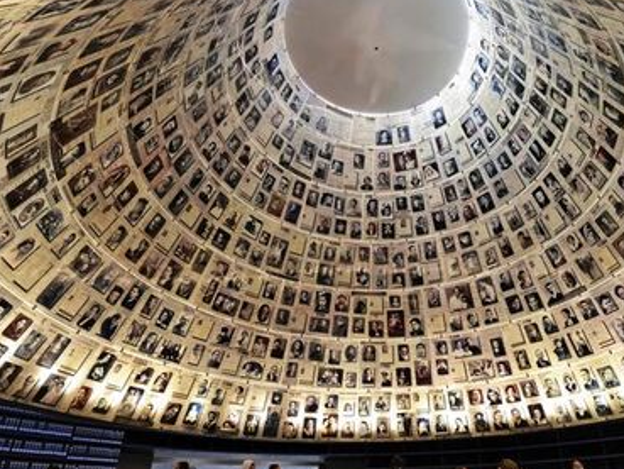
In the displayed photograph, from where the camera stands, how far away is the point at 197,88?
48.9 ft

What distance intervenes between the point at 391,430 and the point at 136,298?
9345 mm

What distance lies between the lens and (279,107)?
16.7m

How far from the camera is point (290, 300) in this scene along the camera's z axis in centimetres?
1732

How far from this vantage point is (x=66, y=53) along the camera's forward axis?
34.5ft

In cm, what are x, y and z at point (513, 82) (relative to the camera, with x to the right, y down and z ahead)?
(624, -470, 1507)

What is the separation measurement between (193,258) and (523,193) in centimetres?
1061

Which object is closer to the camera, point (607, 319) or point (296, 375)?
point (607, 319)

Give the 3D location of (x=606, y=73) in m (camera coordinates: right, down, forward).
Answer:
(7.60, -4.16, 12.27)

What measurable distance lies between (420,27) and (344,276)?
853 centimetres

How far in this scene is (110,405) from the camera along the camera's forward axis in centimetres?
1491

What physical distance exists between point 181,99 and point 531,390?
13.7m

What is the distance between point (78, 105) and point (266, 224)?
6378 millimetres

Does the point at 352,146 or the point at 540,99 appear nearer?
the point at 540,99

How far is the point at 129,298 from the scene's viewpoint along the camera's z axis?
15282mm

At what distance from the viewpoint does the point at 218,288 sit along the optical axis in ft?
54.3

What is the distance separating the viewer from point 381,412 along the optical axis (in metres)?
17.2

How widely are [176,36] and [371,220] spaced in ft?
27.2

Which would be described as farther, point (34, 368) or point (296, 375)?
point (296, 375)

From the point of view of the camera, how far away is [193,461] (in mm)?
16582

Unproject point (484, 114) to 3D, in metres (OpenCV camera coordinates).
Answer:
(5.66, -3.91, 15.99)
